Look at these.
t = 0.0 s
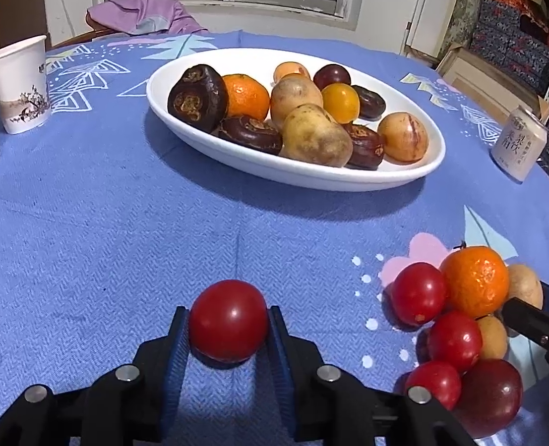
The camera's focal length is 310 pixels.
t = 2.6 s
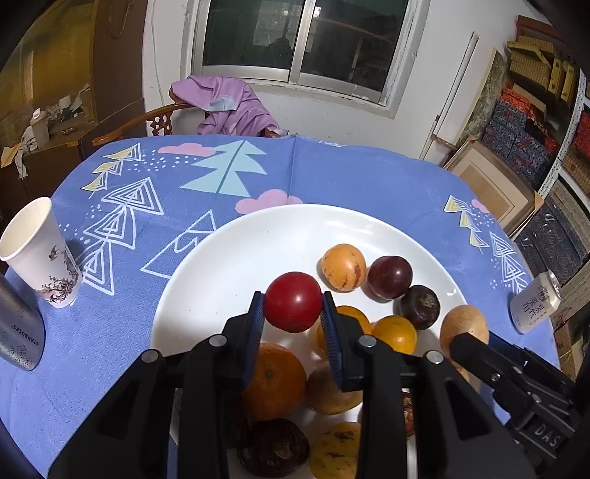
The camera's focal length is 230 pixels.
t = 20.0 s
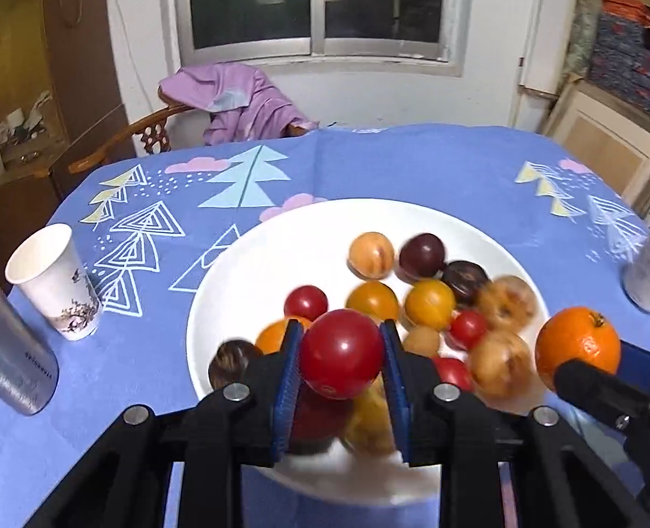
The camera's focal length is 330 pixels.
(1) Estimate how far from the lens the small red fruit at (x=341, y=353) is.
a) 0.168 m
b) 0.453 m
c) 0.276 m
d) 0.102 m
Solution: d) 0.102 m
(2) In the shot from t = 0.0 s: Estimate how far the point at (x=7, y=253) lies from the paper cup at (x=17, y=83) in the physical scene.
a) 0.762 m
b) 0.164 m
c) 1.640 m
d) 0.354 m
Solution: b) 0.164 m
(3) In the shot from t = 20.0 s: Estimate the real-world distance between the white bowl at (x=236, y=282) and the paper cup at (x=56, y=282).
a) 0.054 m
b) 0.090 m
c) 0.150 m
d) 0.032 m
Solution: c) 0.150 m
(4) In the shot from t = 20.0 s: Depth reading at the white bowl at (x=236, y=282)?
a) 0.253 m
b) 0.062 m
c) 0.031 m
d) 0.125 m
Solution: a) 0.253 m
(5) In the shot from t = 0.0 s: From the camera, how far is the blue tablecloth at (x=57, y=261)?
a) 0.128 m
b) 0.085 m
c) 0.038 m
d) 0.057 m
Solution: a) 0.128 m
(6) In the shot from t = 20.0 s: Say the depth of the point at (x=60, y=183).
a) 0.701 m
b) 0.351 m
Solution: a) 0.701 m
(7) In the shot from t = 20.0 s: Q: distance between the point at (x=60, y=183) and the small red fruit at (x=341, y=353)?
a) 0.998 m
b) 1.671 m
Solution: a) 0.998 m
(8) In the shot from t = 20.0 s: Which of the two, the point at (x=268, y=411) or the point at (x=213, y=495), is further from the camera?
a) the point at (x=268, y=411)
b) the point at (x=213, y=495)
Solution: a) the point at (x=268, y=411)
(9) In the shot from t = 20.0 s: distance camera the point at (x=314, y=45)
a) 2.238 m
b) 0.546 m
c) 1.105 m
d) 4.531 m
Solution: c) 1.105 m
